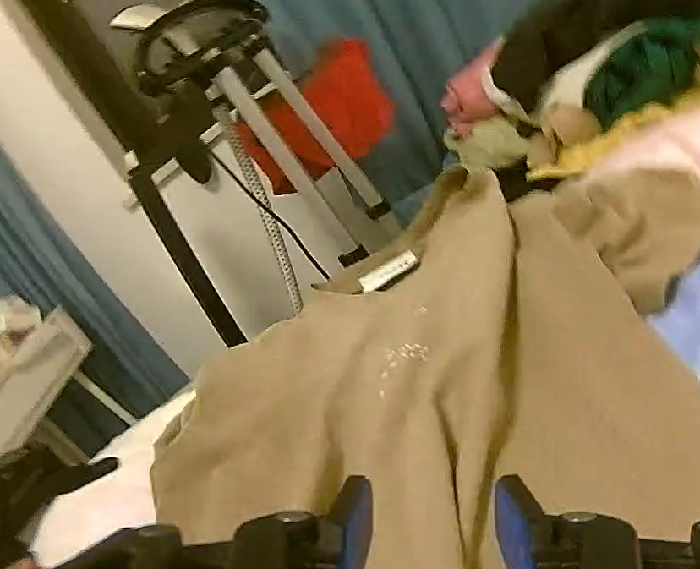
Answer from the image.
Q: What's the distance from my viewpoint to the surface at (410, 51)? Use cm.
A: Around 141.7 centimetres.
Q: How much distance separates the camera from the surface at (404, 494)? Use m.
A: Around 0.310 metres.
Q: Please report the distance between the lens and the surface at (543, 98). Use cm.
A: Around 104.5 centimetres.
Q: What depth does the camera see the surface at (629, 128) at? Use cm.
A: Around 95.1 centimetres.
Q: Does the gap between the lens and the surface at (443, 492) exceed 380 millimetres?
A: No.
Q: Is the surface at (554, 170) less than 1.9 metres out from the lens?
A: Yes.
